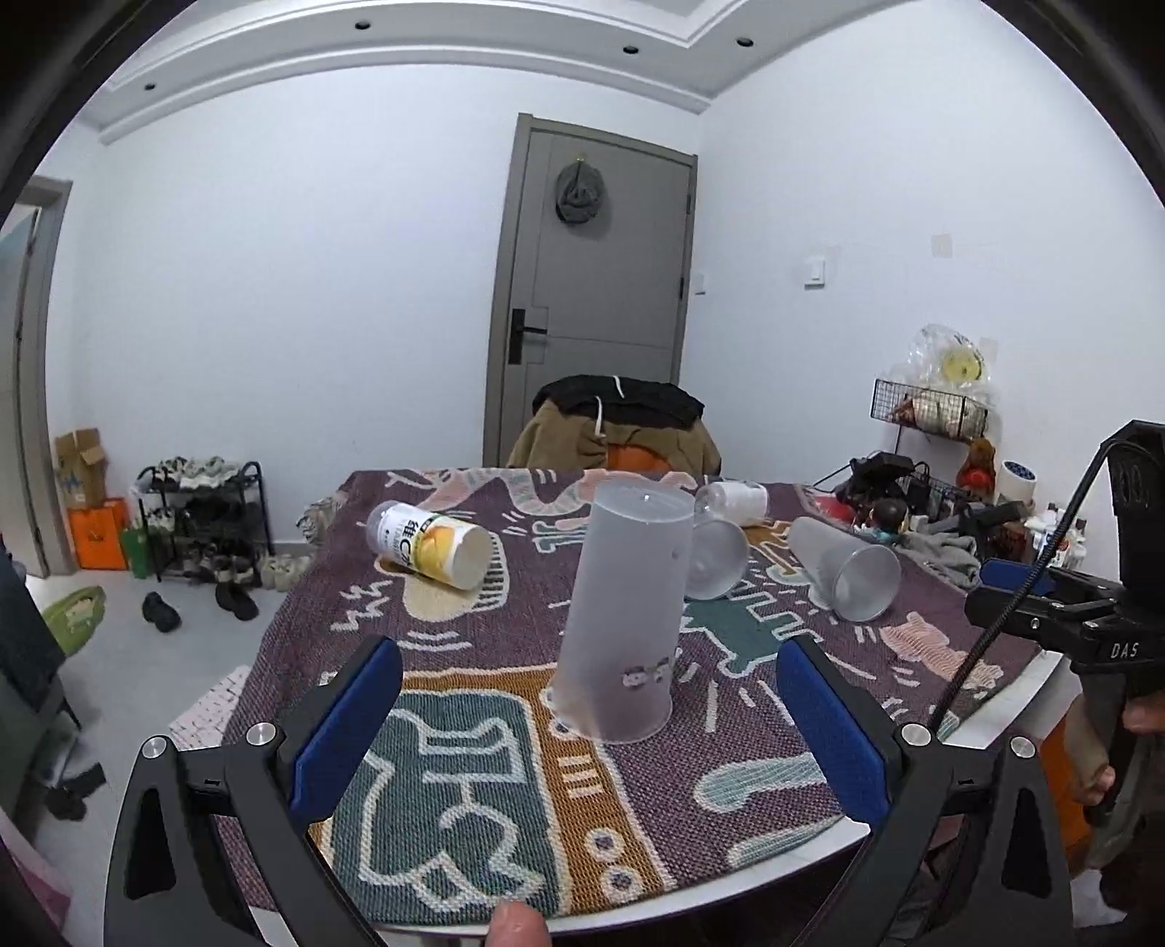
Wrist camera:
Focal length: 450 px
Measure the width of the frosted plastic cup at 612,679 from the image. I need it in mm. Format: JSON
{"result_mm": 65}
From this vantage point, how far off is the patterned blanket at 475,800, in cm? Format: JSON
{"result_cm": 20.0}
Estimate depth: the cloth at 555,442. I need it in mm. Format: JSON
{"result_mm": 1255}
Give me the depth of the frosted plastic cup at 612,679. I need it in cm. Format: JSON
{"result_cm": 24.5}
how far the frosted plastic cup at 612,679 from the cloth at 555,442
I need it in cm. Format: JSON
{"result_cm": 105.3}
